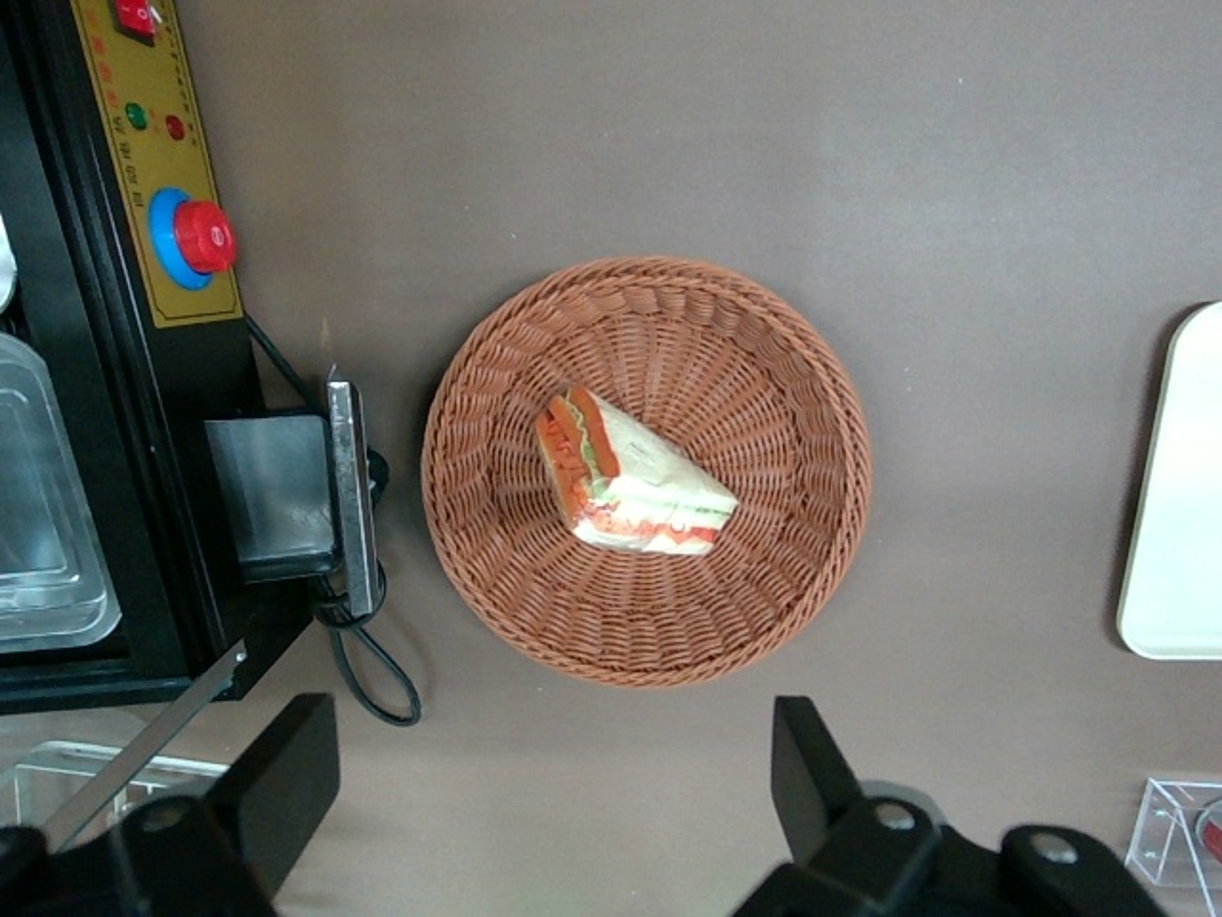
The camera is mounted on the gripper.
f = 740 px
Report the longest visible dimension of the sandwich. (Unit: mm) Answer: 146 mm
how far is the basket at (764, 342) from the sandwich at (642, 490) in real life
(Unit: mm) Answer: 139 mm
Which is the far one, the sandwich or the basket? Answer: the basket
Compared to 650 mm, is the basket wider? Answer yes or no. Answer: no
